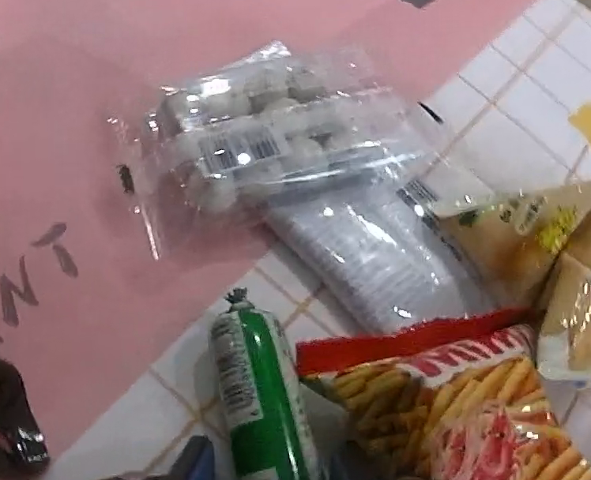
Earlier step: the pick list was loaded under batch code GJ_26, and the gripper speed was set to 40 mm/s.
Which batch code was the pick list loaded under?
GJ_26

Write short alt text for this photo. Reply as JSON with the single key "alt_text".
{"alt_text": "Several packaged foods, including a green tube and a red-topped snack bag, seen from above."}

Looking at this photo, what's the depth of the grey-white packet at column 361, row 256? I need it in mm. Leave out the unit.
192

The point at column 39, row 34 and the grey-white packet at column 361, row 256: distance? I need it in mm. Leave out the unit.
160

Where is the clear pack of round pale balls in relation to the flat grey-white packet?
The clear pack of balls is partly on top of the flat grey-white packet.

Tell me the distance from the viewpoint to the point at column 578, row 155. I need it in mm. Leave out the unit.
258

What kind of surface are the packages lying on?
White tiles and a pink sheet

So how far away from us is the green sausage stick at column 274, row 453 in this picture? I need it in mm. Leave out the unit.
144

